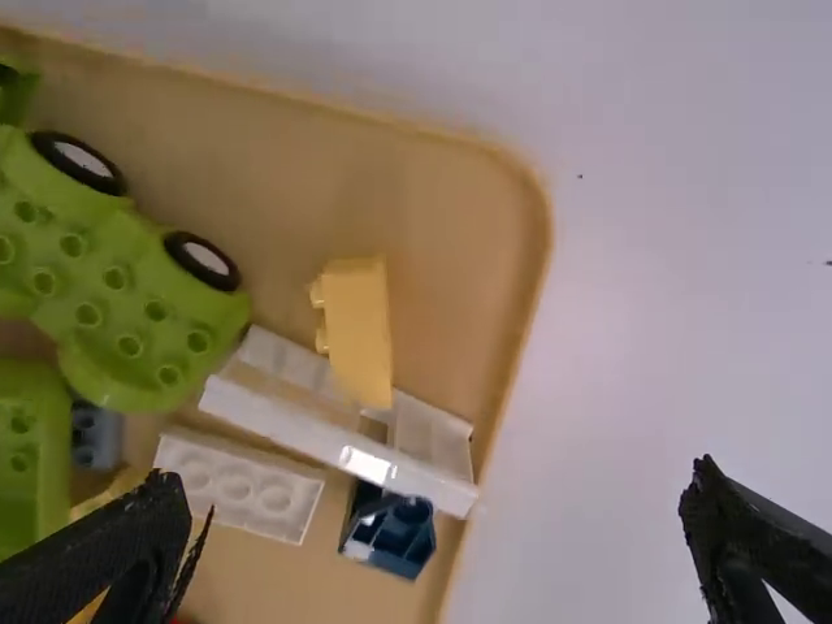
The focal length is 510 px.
For the dark blue block near x=390, y=532 and the white brick near x=239, y=485, the object farther from the fingertips of the gripper is the white brick.
Relative to the yellow block near x=355, y=328, the gripper is on the right.
Vertical direction in the photo, the white brick near x=239, y=485 to the yellow block near x=355, y=328: up.
